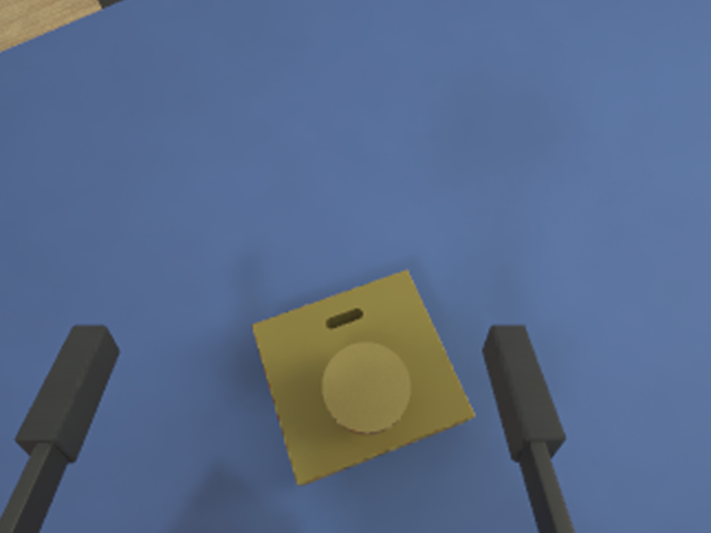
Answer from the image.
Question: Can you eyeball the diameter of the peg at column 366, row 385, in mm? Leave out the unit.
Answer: 30

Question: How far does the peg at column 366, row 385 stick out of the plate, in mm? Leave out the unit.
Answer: 10

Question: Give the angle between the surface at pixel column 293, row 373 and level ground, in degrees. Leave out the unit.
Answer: 0

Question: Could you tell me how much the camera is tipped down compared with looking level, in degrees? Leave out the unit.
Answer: 65

